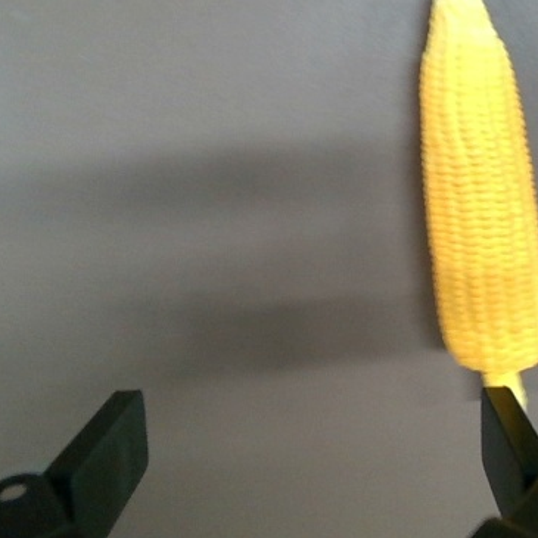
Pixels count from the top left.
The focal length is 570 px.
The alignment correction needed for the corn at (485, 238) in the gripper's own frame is 6.9 centimetres to the right and 2.9 centimetres up.
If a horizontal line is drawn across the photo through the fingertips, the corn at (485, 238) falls above it.
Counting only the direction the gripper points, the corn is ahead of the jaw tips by 8.6 centimetres.
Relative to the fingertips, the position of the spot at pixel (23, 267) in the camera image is higher.
